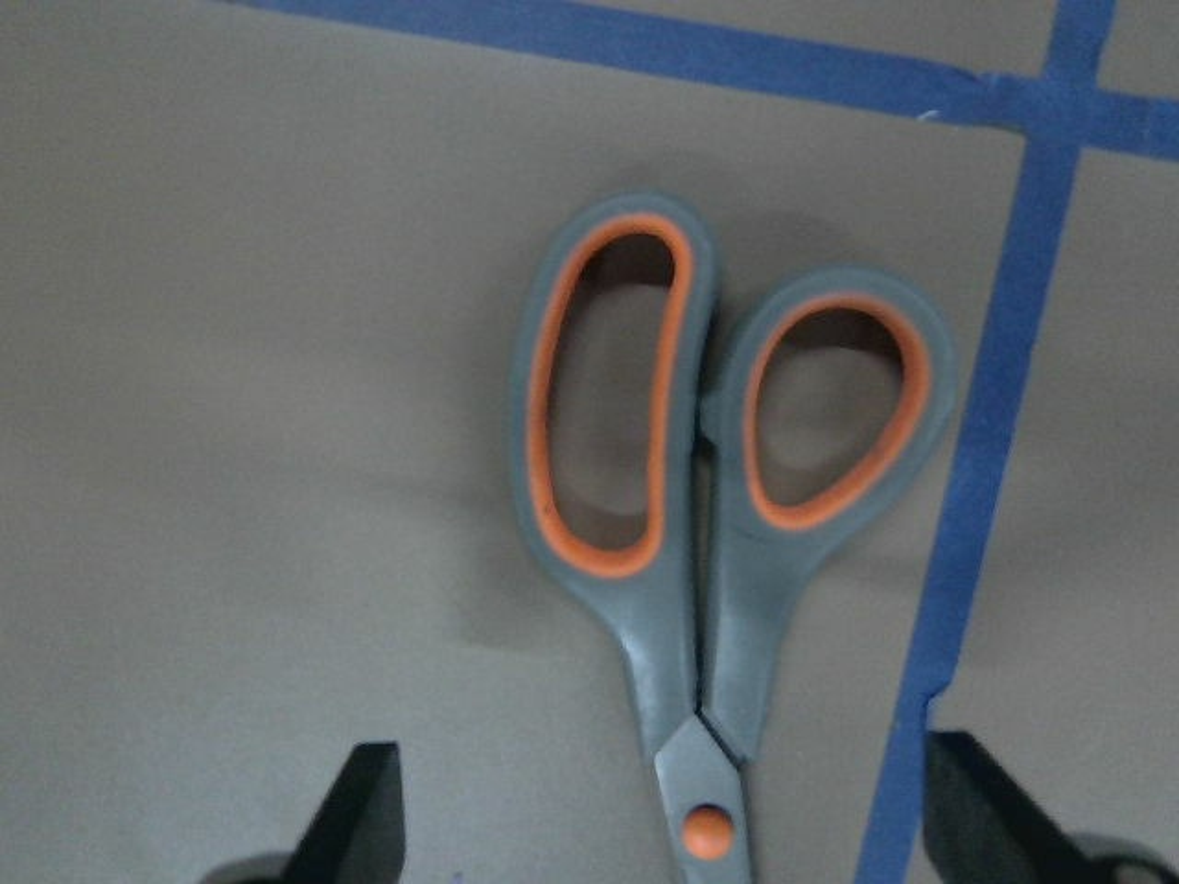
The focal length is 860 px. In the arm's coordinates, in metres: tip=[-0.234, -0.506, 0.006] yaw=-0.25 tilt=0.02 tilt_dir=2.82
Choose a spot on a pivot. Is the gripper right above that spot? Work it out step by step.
Pivot: at (708, 833)
Going straight down, the gripper lands at: (656, 744)
Gap right in the picture ≈ 0.010 m
Gap up in the picture ≈ -0.019 m
Picture right, in the arm's axes = (cos(yaw), sin(yaw)) = (cos(-0.25), sin(-0.25)) = (0.969, -0.247)
Picture up, in the arm's axes = (-sin(yaw), cos(yaw)) = (0.247, 0.969)
Move = gap right × picture right + gap up × picture up = 0.010 × (0.969, -0.247) + (-0.019) × (0.247, 0.969) = (0.005, -0.021) m
New position = tip + move = (-0.234, -0.506) + (0.005, -0.021) = (-0.229, -0.527) m
Length of the move = √(0.005² + (-0.021)²) = 0.022 m
Lined up (within 0.02 m)? 0.022 ≥ 0.02, so no
